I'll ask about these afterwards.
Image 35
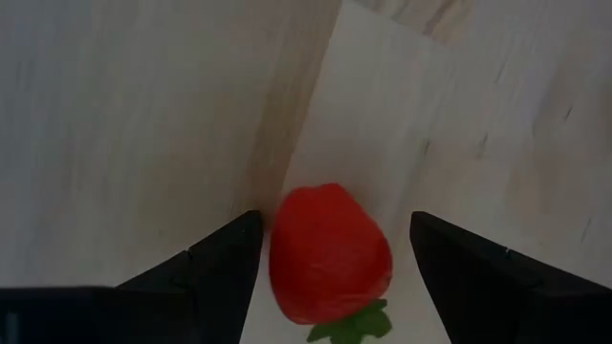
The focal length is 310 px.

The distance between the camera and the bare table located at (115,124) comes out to 0.097 m.
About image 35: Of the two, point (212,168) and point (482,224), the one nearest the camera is point (212,168).
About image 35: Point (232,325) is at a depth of 0.078 m.
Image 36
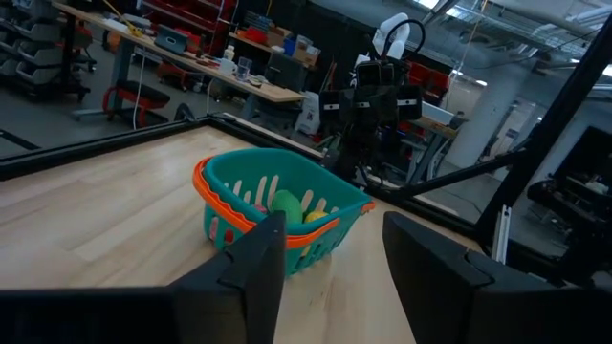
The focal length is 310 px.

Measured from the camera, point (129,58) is 2.717 m away.
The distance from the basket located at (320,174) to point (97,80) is 3.775 m.
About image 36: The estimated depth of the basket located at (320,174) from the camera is 0.483 m.
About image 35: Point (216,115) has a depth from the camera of 0.103 m.
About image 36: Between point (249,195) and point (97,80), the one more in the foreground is point (249,195).
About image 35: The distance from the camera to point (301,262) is 0.094 m.
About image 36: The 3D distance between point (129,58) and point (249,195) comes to 2.910 m.
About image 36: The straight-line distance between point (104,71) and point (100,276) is 4.201 m.
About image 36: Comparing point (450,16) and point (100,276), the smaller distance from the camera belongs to point (100,276).
